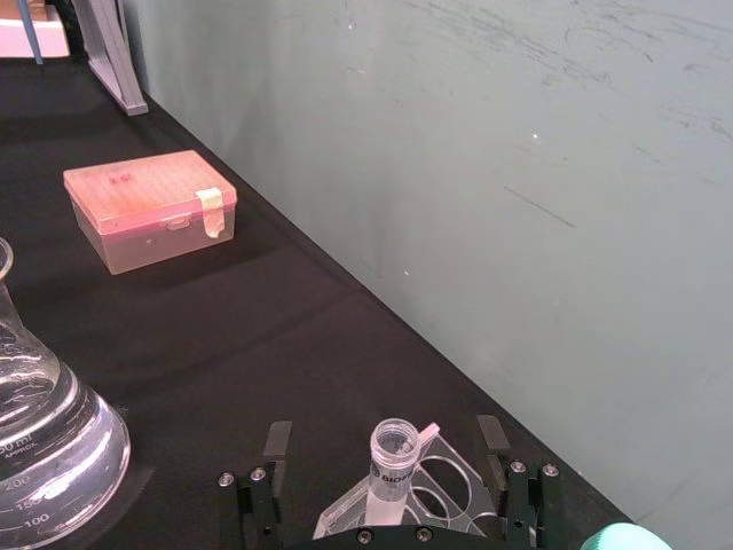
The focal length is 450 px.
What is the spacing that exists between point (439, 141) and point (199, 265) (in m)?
0.476

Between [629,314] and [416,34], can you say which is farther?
[416,34]

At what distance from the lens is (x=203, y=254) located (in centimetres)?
40.9

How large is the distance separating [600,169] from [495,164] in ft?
0.498

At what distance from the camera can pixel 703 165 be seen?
1.603 feet

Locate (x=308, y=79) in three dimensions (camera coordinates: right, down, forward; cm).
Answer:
(-11.3, -39.5, 90.4)

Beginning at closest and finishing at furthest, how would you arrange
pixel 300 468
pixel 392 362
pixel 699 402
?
pixel 300 468 < pixel 392 362 < pixel 699 402

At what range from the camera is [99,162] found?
19.19 inches

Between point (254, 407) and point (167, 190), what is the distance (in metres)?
0.199

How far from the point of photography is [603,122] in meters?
0.547

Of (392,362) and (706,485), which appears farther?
(706,485)

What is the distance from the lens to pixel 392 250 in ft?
2.996

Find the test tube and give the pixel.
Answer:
[395,455]

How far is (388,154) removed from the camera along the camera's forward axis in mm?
822

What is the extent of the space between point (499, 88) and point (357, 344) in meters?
0.455

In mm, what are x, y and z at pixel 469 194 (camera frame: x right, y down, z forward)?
(168, -132, 729)

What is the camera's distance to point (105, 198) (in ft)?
1.166

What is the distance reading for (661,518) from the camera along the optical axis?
2.239ft
